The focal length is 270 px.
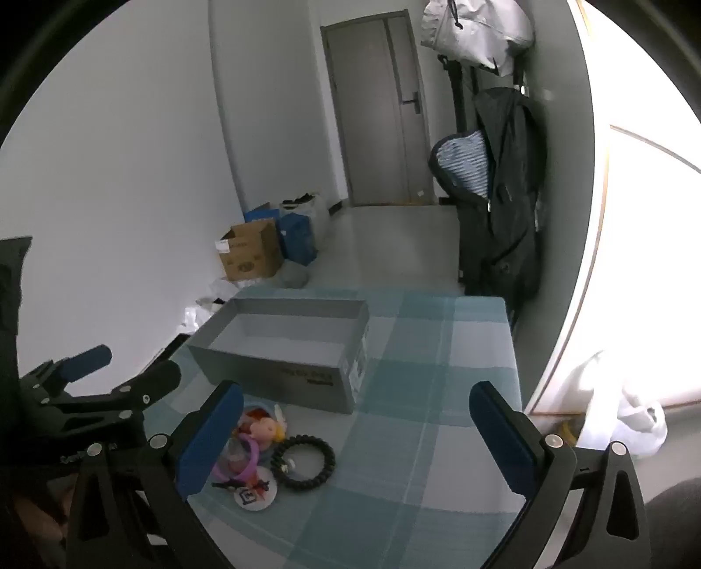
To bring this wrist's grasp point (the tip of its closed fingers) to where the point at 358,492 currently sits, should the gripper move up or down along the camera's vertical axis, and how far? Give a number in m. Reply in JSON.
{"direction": "down", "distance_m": 0.104}

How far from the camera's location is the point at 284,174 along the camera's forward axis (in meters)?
1.675

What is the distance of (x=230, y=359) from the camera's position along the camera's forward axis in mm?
235

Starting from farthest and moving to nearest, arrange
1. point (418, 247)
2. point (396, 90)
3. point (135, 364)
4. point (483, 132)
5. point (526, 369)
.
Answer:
point (396, 90) > point (418, 247) > point (135, 364) > point (526, 369) > point (483, 132)

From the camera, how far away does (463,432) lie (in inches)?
7.67

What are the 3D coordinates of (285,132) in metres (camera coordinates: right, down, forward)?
(-0.518, -1.216, 1.589)

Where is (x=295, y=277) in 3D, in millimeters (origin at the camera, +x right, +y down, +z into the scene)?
(-302, -129, 1280)

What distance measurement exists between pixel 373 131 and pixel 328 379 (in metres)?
2.521

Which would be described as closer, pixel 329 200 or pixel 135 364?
pixel 135 364

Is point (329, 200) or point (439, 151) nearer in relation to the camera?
point (439, 151)

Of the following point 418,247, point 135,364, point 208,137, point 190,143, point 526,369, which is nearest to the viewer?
point 526,369

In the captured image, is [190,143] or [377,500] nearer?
[377,500]

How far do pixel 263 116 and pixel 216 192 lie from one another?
2.240ft

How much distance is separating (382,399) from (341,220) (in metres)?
2.147

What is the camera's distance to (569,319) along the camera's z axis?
0.321m

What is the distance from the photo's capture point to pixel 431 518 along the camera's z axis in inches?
5.46

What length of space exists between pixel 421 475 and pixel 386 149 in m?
2.547

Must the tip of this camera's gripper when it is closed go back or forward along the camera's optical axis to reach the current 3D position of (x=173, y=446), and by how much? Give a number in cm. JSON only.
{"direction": "back", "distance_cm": 7.4}

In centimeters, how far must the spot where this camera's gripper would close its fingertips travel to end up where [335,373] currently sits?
7.8

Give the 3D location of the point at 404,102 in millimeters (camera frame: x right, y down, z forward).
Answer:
(406, -1764, 1865)

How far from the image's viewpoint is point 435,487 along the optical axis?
0.525ft

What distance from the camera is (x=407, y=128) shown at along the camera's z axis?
200.6 centimetres

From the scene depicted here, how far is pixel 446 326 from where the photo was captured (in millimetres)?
314

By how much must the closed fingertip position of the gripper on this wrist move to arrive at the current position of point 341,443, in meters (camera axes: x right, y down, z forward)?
(-0.015, 0.081, 0.078)

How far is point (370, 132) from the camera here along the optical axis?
2127 millimetres

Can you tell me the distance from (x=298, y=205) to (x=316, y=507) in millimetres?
1538

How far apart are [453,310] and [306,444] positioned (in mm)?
241
